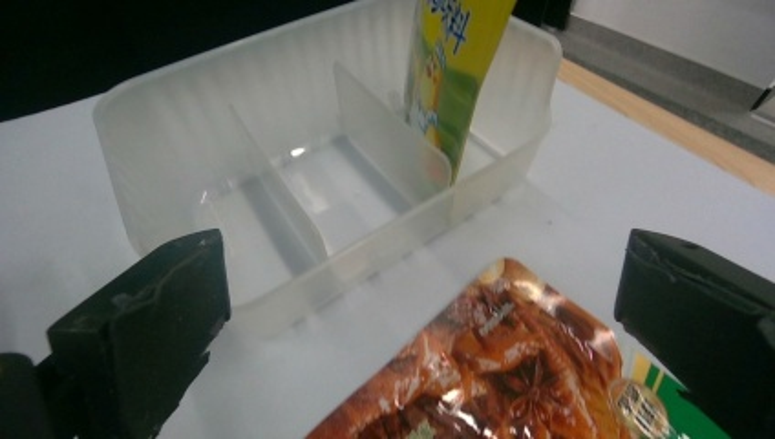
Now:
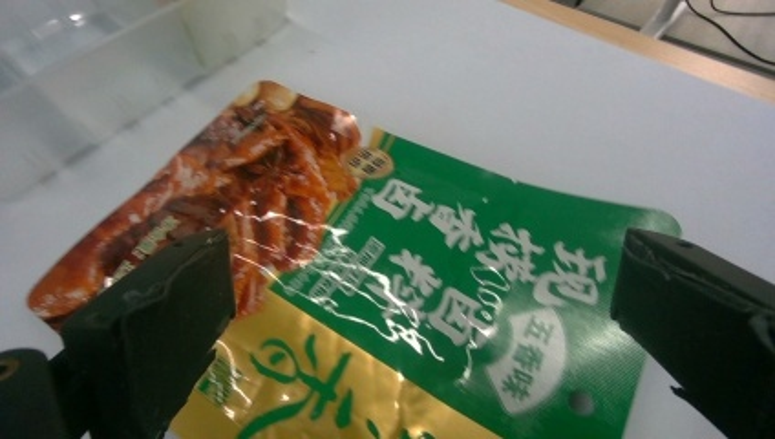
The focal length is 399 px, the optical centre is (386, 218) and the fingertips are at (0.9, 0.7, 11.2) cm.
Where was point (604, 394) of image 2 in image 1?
out of view
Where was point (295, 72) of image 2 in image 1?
[533, 246]
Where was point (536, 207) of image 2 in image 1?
out of view
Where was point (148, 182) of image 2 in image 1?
[394, 357]
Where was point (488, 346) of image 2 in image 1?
out of view
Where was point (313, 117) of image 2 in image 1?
[565, 320]
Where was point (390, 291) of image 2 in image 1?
out of view
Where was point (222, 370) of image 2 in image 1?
out of view
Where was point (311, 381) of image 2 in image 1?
out of view
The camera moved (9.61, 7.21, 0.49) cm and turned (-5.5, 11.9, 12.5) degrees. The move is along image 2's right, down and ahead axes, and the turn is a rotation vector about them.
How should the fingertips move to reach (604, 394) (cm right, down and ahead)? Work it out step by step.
Match in image 1: out of view, so can't triangulate
Depth ≈ 13.1 cm
Right of the camera = (x − centre x) × depth / focal length = (604 − 386) × 13.1 / 399 = 7.2 cm
Down from the camera = (y − centre y) × depth / focal length = (394 − 218) × 13.1 / 399 = 5.8 cm
Offset = (right, down, depth) − fingertips = (7.2, 5.8, 13.1) − (0.9, 0.7, 11.2) = (6.3, 5.1, 1.9) cm
Between the fingers? no
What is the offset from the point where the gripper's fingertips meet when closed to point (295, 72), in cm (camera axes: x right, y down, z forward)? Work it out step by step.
Match in image 1: (533, 246)
Lens distortion: small
Without the rotation = (533, 246) rotated by (5.5, -11.9, -12.5) degrees = (443, 185)
Disparity in x = 443 − 295 = 148 px
Pixels from centre = 443 − 386 = 57 px
Depth = (focal length × move right − pixels from centre × move ahead) / disparity = (399 × 9.61 − 57 × 0.49) / 148 = (3834.39 − 27.93) / 148 = 3806.46 / 148 = 25.7 cm
Right of the camera = (x − centre x) × depth / focal length = (295 − 386) × 25.7 / 399 = -5.9 cm
Down from the camera = (y − centre y) × depth / focal length = (72 − 218) × 25.7 / 399 = -9.4 cm
Offset = (right, down, depth) − fingertips = (-5.9, -9.4, 25.7) − (0.9, 0.7, 11.2) = (-6.8, -10.1, 14.5) cm
Between the fingers? no
